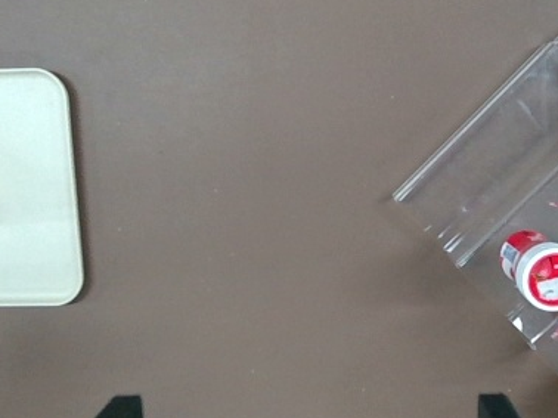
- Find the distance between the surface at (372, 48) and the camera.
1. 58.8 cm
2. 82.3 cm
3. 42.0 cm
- 1
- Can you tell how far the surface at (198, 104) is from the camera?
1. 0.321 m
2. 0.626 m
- 2
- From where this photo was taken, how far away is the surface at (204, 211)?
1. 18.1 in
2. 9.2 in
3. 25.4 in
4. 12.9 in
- 3
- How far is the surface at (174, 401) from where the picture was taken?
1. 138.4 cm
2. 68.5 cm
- 2
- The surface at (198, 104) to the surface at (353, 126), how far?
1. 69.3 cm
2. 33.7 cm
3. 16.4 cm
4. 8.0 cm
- 3
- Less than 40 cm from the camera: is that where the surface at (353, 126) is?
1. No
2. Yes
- 1
